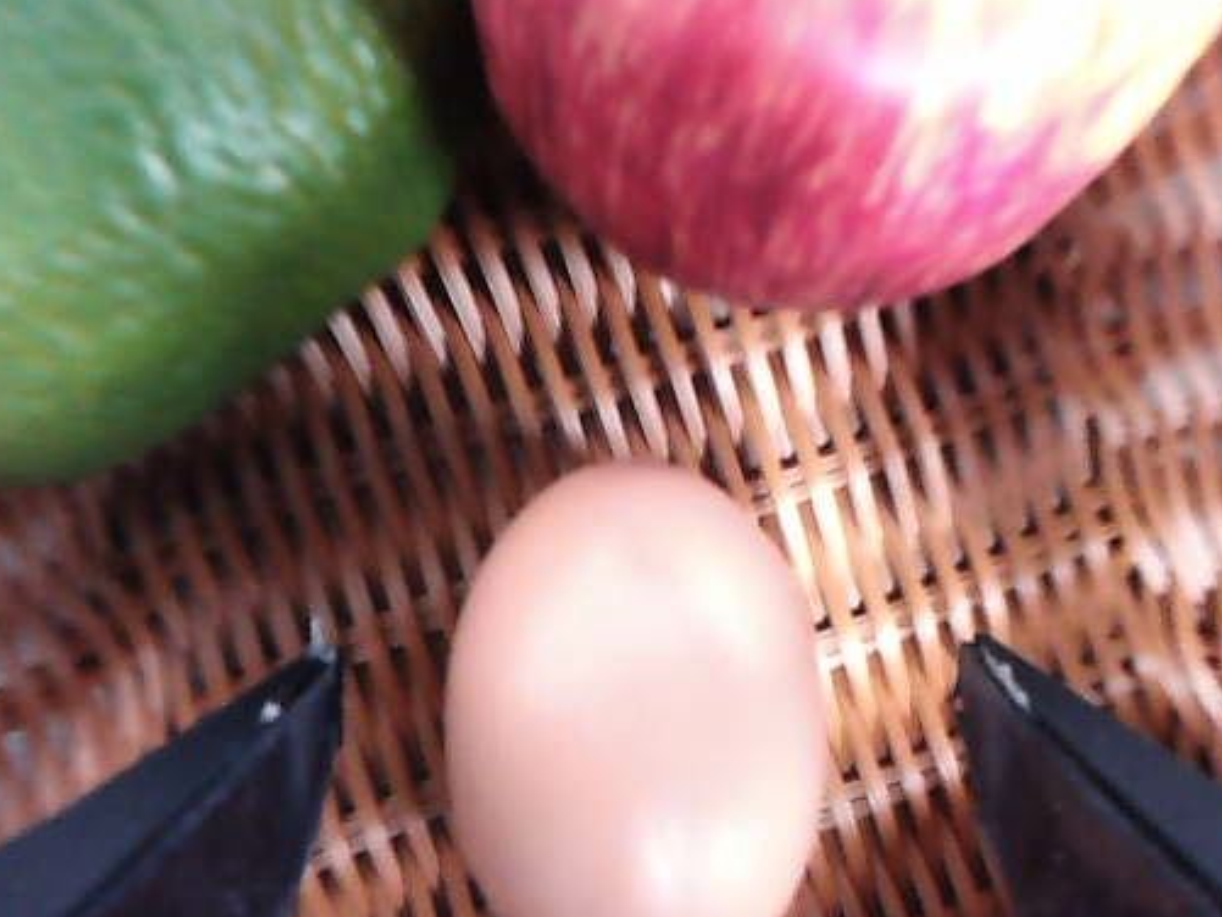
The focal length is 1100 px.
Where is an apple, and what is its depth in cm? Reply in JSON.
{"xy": [818, 62], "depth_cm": 8.1}
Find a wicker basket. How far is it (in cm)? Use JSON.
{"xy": [1123, 457], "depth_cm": 15.0}
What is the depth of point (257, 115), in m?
0.10
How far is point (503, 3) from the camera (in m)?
0.09
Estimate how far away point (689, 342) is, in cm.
15.1
